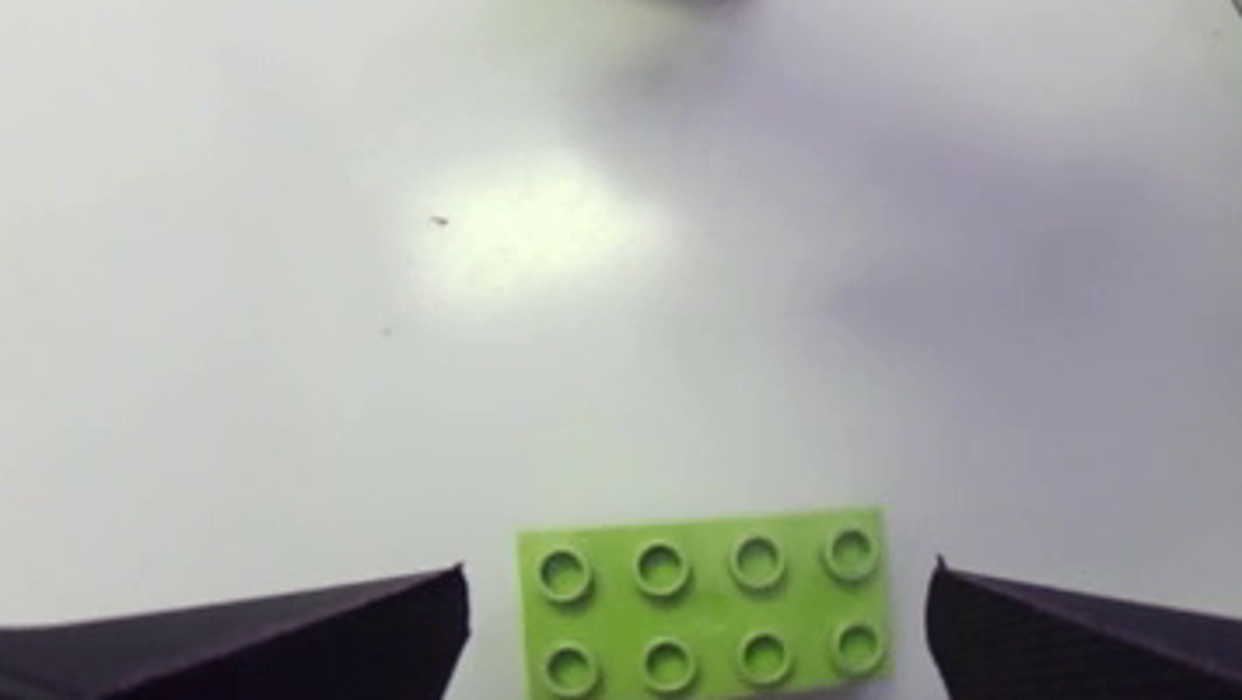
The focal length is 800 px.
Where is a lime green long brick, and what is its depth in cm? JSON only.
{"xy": [701, 614], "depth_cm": 12.8}
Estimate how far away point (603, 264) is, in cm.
16.9
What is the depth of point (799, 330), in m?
0.166
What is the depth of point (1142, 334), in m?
0.168
